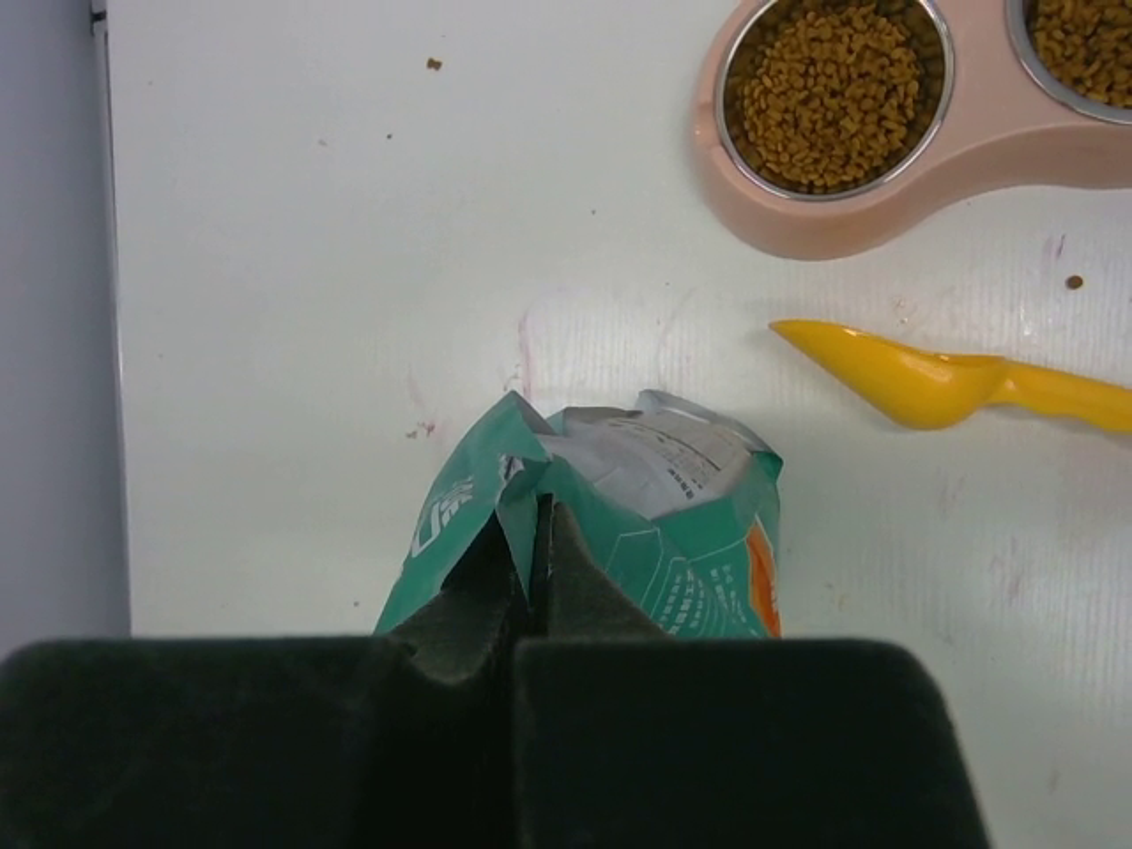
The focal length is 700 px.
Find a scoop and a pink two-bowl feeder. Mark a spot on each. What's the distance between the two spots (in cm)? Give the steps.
Scoop: pixel (925, 390), depth ~ 35.5 cm
Pink two-bowl feeder: pixel (1003, 124), depth ~ 33.9 cm
Gap across the image ~ 13.4 cm
Depth gap = 35.5 - 33.9 = 1.6 cm
Total distance = sqrt(gap across the image**2 + depth gap**2) = sqrt(13.4**2 + 1.6**2) = 13.5 cm
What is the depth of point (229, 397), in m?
0.575
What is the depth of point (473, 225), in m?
0.493
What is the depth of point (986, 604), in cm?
39.8
